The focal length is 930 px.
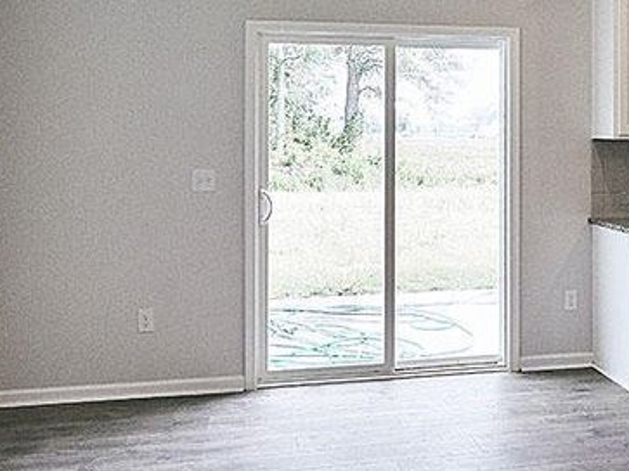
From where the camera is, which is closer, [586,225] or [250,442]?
[250,442]

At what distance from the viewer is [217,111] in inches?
201

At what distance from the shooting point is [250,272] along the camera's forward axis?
5.14 metres

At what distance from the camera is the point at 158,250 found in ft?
16.7

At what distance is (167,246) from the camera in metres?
5.10

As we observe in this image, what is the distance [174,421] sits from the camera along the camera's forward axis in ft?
15.2

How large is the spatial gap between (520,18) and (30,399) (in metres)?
3.39

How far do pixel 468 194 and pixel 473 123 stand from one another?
0.42m

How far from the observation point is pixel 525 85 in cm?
529

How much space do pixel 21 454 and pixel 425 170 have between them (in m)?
2.54

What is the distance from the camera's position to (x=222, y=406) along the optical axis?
16.0ft

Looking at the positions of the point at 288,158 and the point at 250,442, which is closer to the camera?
the point at 250,442

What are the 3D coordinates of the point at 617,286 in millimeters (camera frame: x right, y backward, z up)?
(1727, -5094, -291)

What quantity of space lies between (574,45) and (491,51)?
499 mm

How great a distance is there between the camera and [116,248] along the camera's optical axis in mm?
5072

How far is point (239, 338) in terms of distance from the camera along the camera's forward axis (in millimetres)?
5181

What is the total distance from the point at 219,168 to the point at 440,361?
5.51ft

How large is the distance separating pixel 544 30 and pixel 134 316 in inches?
111

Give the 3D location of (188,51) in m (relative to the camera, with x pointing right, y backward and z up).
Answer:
(-0.65, -5.06, 0.99)

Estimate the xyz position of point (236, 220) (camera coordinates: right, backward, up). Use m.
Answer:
(-0.40, -5.14, 0.08)

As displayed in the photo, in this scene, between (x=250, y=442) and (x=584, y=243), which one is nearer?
(x=250, y=442)
